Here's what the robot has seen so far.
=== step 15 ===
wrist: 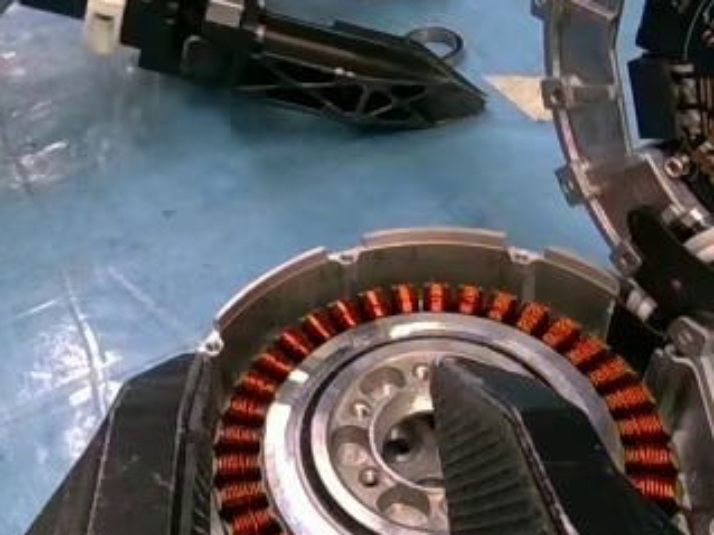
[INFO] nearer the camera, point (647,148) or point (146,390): Point (146,390).
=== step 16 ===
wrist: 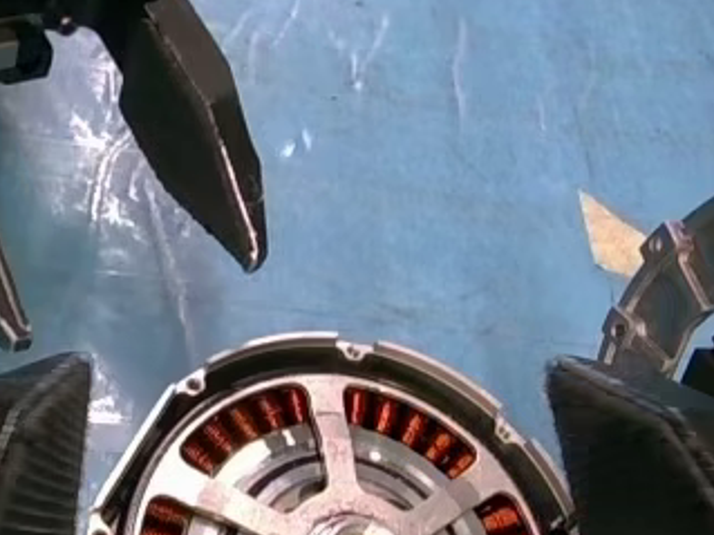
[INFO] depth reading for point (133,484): 15.0 centimetres.
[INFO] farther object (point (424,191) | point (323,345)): Point (424,191).
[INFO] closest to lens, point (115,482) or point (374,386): Point (115,482).
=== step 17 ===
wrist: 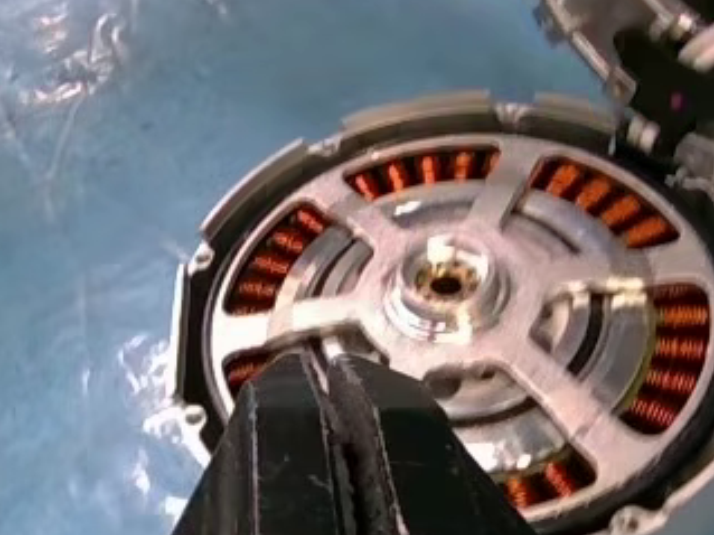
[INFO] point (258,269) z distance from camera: 15.3 centimetres.
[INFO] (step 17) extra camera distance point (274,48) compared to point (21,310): 4.9 centimetres.
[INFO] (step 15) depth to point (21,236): 24.1 centimetres.
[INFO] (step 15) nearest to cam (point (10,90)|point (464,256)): Point (464,256).
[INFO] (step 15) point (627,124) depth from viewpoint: 15.9 centimetres.
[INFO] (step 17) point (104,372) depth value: 18.8 centimetres.
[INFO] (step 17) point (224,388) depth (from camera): 13.7 centimetres.
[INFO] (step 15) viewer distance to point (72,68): 29.8 centimetres.
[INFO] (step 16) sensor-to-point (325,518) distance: 15.8 centimetres.
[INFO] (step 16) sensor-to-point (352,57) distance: 28.0 centimetres.
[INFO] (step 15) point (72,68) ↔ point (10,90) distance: 2.3 centimetres.
